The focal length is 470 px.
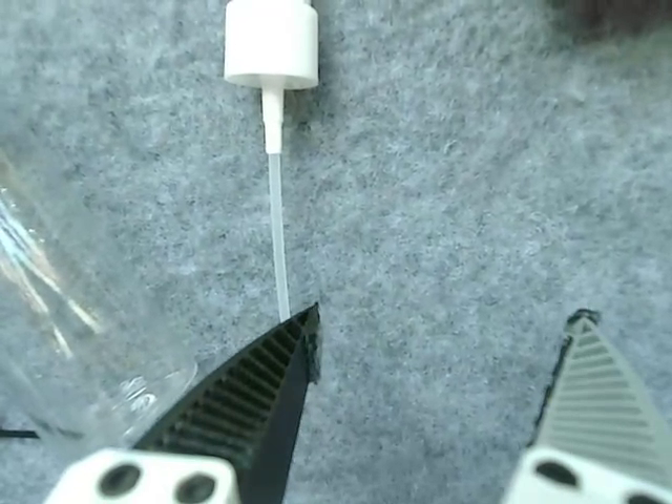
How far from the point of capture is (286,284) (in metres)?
0.141

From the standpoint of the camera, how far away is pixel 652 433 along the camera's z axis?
0.081 metres

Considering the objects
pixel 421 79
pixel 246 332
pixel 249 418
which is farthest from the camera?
pixel 246 332

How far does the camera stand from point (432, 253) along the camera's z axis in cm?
13.5

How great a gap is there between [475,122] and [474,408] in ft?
0.278

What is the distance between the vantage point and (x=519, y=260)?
0.437ft

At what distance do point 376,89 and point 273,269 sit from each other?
58 millimetres

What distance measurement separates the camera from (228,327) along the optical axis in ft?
0.482

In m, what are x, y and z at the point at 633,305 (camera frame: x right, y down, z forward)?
(0.083, 0.015, 0.133)

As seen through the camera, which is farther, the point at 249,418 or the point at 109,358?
the point at 109,358

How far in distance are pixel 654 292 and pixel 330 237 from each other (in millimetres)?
91

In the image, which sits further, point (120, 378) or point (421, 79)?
point (120, 378)

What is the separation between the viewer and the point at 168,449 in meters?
0.082

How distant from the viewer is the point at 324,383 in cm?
14.8

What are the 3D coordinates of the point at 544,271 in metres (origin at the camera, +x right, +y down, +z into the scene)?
(0.058, 0.006, 0.133)

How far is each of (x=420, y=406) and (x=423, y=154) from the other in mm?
77

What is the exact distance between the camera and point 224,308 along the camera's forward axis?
0.477 feet
